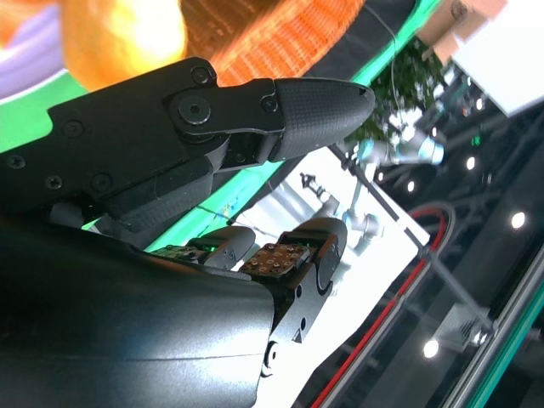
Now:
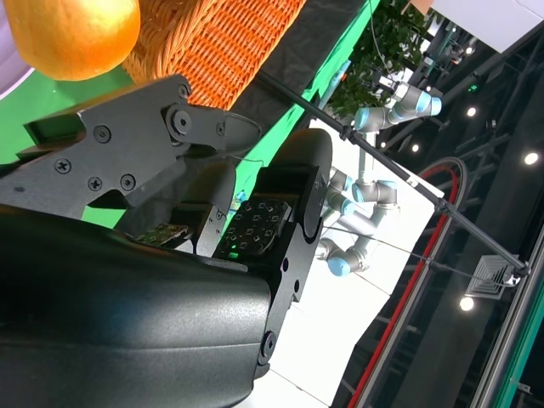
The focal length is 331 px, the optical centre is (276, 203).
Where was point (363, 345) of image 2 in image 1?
[322, 370]
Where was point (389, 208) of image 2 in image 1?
[374, 239]
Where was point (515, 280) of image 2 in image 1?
[480, 338]
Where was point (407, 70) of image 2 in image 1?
[417, 109]
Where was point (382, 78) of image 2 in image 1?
[391, 117]
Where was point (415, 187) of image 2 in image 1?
[403, 230]
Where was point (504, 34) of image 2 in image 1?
[515, 95]
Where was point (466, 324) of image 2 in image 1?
[426, 369]
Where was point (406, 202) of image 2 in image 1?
[392, 239]
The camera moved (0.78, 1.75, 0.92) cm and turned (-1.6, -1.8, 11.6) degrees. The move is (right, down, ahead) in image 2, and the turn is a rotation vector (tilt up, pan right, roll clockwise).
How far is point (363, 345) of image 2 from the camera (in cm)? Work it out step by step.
Same point in image 1: (322, 370)
Lens distortion: small
Without the rotation = (322, 370) rotated by (1.6, 1.8, -11.6) degrees = (363, 346)
Shift in y = 346 − 345 = 1 px, too small to triangulate
Estimated depth ≈ 433.1 cm
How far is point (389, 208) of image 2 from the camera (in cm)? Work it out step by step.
Same point in image 1: (374, 239)
Lens distortion: small
Without the rotation = (374, 239) rotated by (1.6, 1.8, -11.6) degrees = (390, 208)
Shift in x = 390 − 389 = 1 px, too small to triangulate
Estimated depth ≈ 179.3 cm
